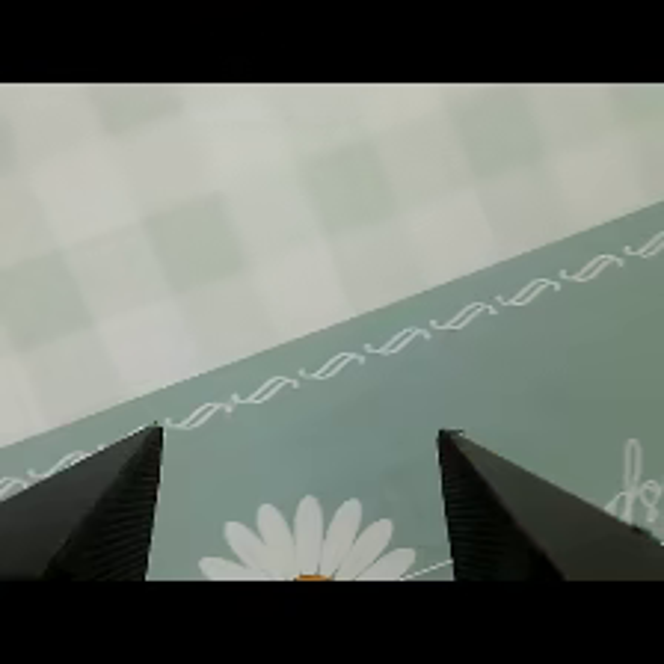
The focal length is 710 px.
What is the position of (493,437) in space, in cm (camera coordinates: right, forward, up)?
(9.0, 35.0, -4.6)

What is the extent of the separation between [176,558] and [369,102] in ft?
0.773

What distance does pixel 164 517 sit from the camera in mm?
340

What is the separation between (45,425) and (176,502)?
7.1cm

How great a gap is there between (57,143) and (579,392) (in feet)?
0.900

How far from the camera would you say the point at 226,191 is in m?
0.330

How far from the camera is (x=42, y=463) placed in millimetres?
334

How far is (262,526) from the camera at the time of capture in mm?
344

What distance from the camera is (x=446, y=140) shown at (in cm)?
33.8

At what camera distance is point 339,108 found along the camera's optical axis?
332 millimetres

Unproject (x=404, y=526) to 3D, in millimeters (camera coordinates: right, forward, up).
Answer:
(47, 349, -90)

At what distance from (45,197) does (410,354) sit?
0.604 ft

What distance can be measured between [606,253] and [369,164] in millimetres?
125

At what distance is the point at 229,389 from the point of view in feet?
1.108

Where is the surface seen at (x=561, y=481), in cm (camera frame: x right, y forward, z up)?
(12.6, 35.4, -6.9)

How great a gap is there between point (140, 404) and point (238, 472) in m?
0.057

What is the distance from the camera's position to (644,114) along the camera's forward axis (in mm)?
347

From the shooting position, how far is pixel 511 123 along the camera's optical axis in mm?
340
